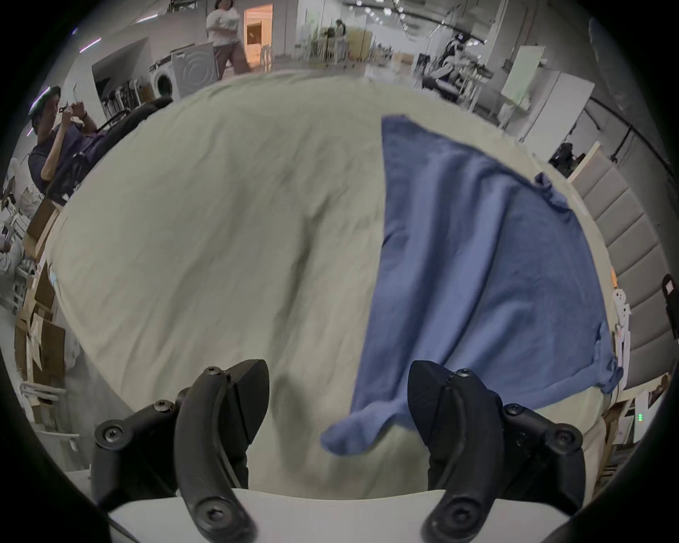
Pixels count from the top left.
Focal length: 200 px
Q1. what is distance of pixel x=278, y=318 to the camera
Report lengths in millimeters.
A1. Roughly 134 millimeters

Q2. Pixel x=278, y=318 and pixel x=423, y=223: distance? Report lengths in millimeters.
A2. Roughly 158 millimeters

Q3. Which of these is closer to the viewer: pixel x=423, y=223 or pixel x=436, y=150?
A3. Pixel x=423, y=223

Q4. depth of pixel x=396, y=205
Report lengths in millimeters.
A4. Roughly 195 millimeters

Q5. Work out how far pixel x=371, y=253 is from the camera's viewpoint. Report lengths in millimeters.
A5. Roughly 167 millimeters

